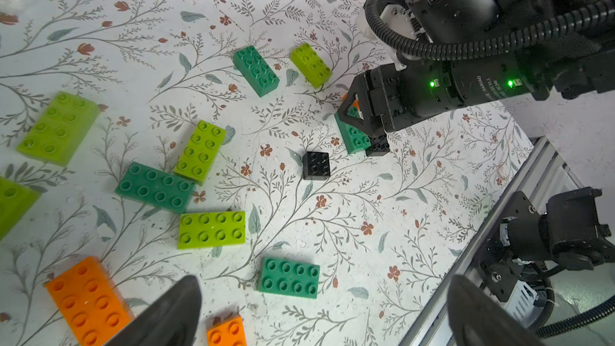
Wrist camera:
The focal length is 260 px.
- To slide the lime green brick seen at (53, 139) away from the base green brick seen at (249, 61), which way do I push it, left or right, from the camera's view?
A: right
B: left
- B
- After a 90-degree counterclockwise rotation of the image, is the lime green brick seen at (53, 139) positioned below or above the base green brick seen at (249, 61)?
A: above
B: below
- B
